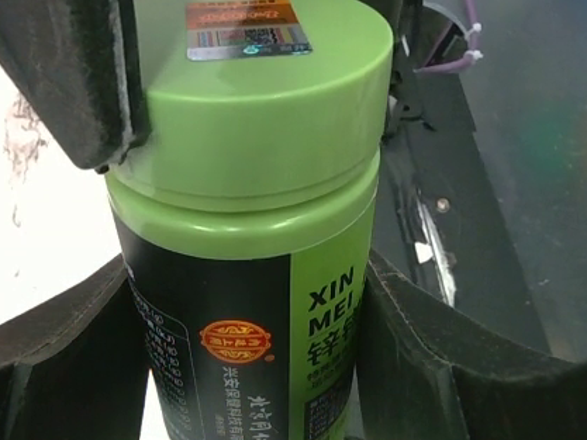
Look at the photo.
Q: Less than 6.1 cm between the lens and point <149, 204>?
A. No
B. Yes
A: A
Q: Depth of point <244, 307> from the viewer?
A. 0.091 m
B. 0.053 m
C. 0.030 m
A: A
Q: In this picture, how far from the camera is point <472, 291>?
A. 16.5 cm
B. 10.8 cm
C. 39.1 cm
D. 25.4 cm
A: C
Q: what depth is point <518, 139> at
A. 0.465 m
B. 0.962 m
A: A
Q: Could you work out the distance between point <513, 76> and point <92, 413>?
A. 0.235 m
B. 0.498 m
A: B
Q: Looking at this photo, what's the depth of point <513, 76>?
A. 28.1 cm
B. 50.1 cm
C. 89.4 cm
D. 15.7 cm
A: B
